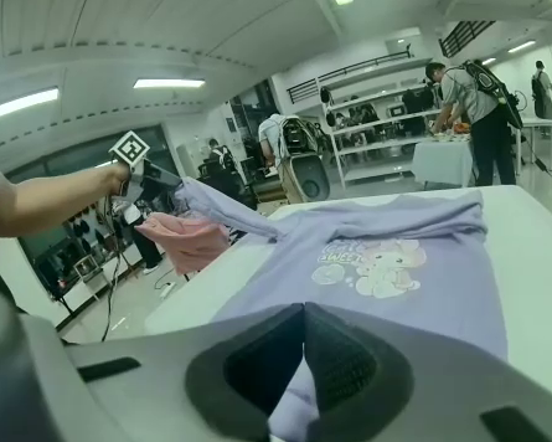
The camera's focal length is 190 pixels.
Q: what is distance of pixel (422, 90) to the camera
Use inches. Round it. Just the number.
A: 74
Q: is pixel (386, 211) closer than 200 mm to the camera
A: no
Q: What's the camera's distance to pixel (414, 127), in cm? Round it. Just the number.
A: 263
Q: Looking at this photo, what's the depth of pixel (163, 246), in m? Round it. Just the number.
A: 1.52
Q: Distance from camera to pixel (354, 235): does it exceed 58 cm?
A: no
